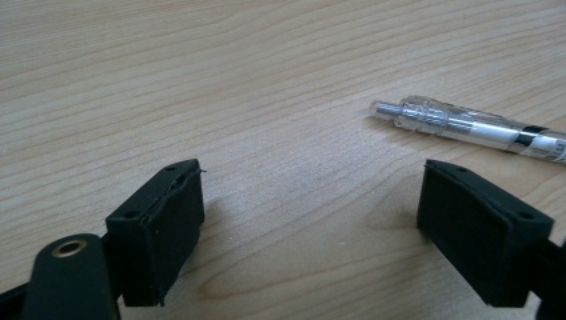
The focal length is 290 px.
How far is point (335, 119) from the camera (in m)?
0.125
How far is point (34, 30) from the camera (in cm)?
15.3
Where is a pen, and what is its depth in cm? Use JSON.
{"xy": [427, 116], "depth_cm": 11.6}
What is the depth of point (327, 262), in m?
0.097
